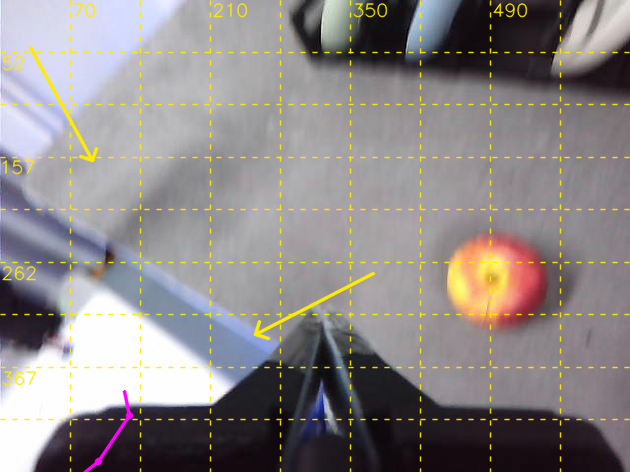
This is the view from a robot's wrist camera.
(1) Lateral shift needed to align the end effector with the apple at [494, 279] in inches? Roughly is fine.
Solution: right: 5
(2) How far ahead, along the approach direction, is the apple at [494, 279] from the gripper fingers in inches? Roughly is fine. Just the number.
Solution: 7
